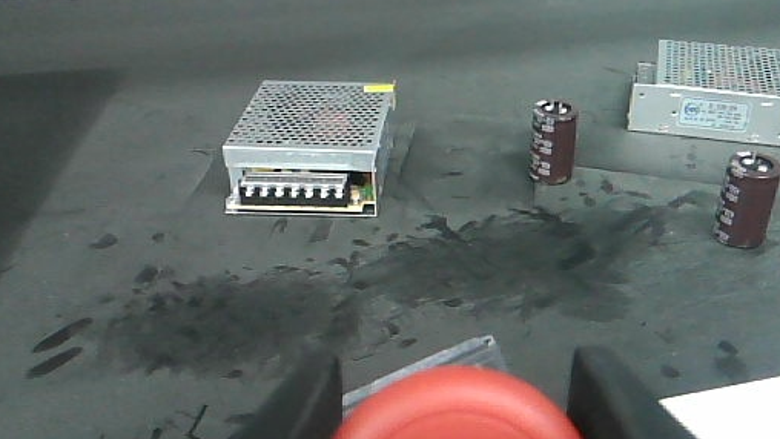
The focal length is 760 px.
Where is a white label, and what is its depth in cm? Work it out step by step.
Pixel: (699, 114)
Edge pixels: (679, 111), (748, 118)
Size in pixels = √((748 - 679)² + (118 - 111)²) = 69 px
Physical size ≈ 4.9 cm
Depth = focal length × physical size / size in pixels = 760 × 4.9 / 69 = 54.0 cm
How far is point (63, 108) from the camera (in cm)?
61.7
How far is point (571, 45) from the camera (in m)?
0.739
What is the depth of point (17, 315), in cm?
40.3
